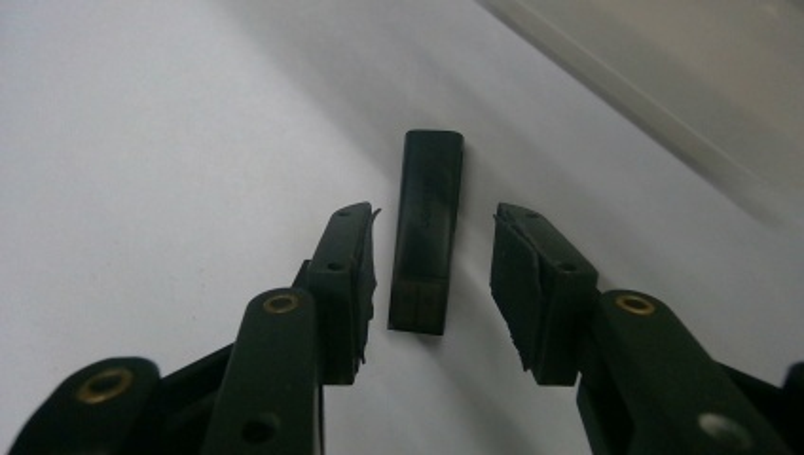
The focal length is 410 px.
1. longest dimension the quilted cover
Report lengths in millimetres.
No quilted cover in this image
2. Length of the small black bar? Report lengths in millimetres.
About 60 mm
